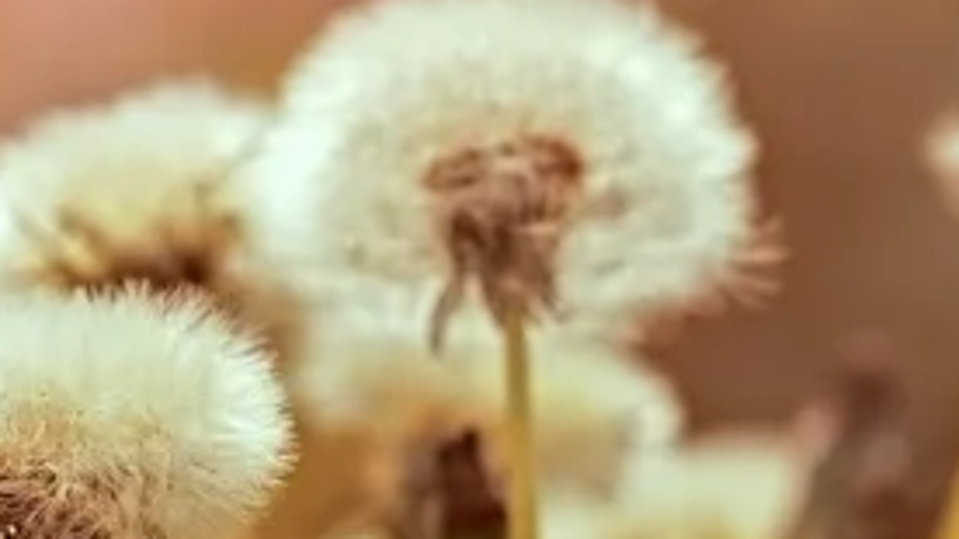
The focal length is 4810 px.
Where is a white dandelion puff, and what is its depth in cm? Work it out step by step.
Location: (512, 154)
Endpoints: (269, 133), (748, 182)
Span in pixels = sqrt((748 - 269)^2 + (182 - 133)^2) = 481 px
True span ≈ 4.1 cm
Depth = focal length * true span / span in pixels = 4810 * 4.1 / 481 = 41.0 cm
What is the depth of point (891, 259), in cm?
50.9
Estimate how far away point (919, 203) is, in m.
0.51
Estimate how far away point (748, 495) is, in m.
0.48
